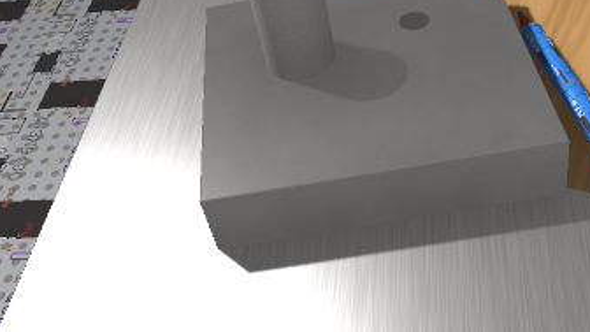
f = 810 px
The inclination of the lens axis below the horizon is 45 degrees.
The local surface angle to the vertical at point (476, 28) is 90 degrees.
